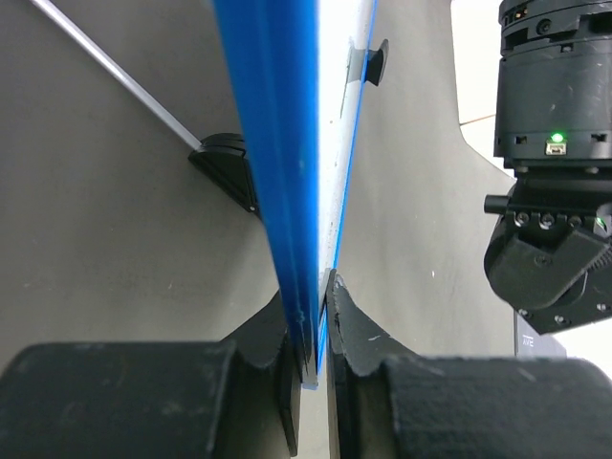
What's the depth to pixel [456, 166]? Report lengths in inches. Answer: around 16.4 inches
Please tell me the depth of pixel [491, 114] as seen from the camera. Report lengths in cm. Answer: around 41.4 centimetres
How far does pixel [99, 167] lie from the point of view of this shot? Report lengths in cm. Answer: around 14.8 centimetres
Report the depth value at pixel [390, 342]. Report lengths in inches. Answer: around 3.3 inches
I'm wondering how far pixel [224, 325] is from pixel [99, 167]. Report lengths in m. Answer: around 0.091 metres
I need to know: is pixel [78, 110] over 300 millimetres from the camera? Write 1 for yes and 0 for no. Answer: 0
